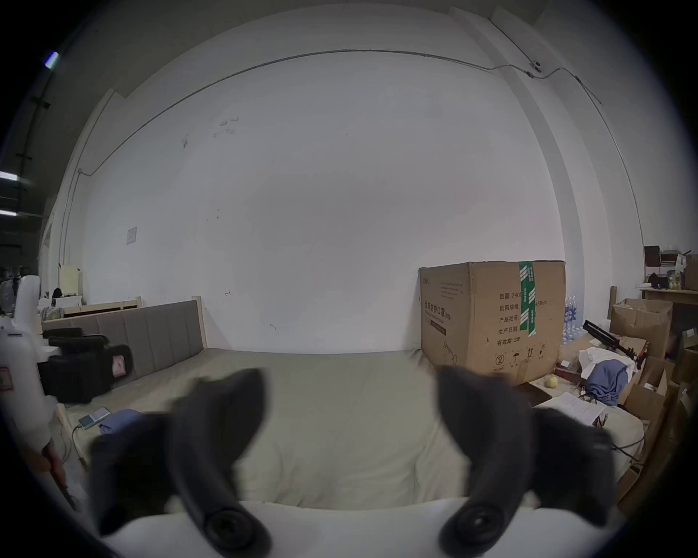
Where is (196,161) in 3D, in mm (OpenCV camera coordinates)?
(-1326, -1024, 1281)

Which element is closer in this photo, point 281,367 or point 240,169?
point 281,367

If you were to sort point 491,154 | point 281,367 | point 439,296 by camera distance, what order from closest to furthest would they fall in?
point 439,296, point 281,367, point 491,154

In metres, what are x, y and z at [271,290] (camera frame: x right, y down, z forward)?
(-0.496, 0.073, 1.260)

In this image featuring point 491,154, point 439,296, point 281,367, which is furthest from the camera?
point 491,154

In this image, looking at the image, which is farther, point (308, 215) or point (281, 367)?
point (308, 215)

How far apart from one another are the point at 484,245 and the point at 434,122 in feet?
3.25

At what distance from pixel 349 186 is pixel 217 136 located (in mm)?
1313

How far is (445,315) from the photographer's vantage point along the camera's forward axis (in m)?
0.82

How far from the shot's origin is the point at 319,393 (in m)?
0.74

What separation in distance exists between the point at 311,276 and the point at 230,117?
165.3 cm

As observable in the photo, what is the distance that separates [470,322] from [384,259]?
709mm

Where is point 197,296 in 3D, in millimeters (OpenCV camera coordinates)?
(-1114, 125, 1261)

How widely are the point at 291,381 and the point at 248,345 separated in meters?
0.60

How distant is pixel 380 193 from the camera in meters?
1.23

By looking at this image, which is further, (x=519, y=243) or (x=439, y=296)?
(x=519, y=243)

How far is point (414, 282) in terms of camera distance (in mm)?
1222

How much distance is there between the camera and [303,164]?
49.02 inches

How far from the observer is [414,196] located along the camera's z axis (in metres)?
1.21

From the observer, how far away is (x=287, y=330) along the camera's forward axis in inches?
49.46

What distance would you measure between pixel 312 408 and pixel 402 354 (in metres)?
0.67

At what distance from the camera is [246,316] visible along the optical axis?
126.8 centimetres

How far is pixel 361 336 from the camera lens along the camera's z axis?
123.6 cm
